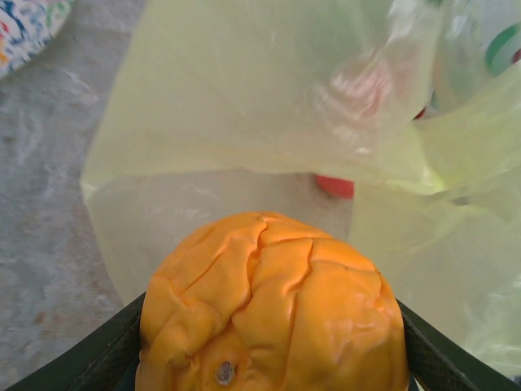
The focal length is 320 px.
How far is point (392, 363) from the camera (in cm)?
6.9
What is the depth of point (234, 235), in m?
0.080
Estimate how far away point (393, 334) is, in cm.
7.1
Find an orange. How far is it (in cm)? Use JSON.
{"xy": [273, 301], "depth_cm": 6.9}
